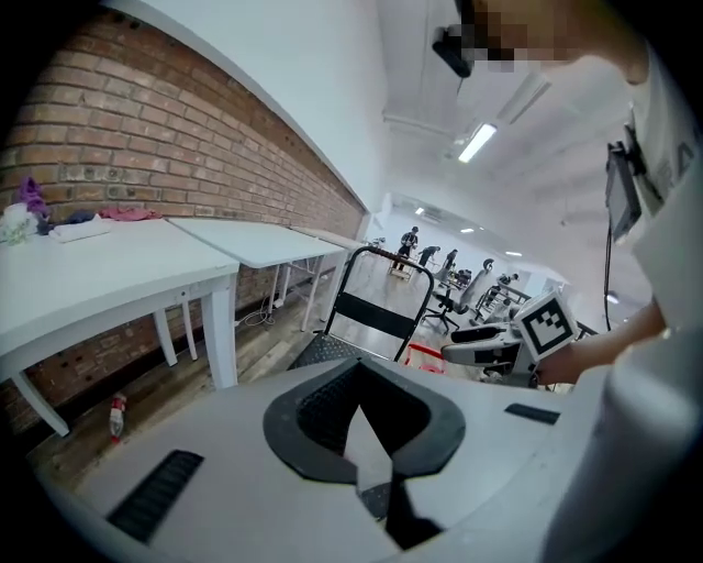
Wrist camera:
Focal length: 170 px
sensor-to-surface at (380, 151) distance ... 2.53 m
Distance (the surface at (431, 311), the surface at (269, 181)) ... 2.73 m
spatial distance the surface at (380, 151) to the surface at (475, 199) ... 2.50 m
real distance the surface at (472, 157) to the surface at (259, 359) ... 4.83 m
